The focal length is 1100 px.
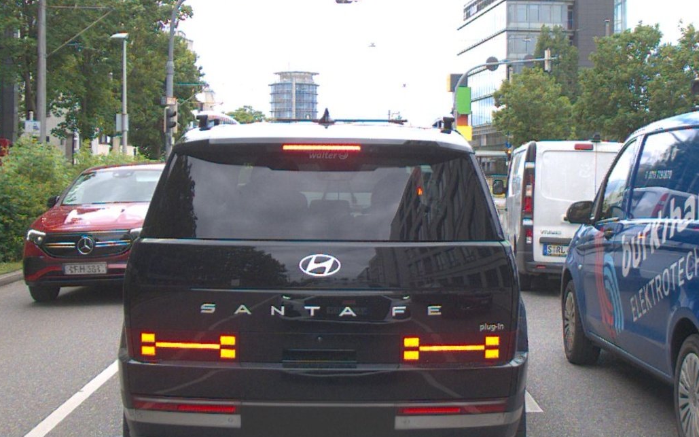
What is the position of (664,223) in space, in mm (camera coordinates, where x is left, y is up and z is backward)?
(-1904, -27, -6626)

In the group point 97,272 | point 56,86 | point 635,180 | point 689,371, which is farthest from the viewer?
point 56,86

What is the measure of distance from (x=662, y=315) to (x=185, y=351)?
3.23 meters

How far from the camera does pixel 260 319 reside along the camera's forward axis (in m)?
4.34

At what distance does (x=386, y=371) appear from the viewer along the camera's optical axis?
14.4 ft

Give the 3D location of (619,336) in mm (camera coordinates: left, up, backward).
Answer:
(-1897, -787, -7707)

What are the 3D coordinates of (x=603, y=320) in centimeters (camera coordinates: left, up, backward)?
(-191, -73, -825)

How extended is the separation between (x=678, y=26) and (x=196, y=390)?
195 feet

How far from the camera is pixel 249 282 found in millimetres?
4346

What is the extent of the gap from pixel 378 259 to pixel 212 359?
0.77 metres

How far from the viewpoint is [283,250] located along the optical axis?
4361mm

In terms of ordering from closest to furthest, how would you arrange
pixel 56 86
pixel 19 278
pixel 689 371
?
1. pixel 689 371
2. pixel 19 278
3. pixel 56 86

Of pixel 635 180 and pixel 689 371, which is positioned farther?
pixel 635 180

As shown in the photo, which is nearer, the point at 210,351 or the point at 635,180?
the point at 210,351

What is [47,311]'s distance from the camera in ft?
41.3

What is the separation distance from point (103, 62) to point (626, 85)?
34.0 m

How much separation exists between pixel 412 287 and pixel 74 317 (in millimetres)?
8305

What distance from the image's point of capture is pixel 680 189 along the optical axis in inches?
261

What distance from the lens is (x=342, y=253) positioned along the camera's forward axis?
14.4 ft

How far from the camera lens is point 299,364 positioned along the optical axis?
4.41 meters

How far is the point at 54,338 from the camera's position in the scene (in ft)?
34.1

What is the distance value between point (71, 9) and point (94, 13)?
1.08 m

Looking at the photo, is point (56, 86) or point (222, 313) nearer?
point (222, 313)
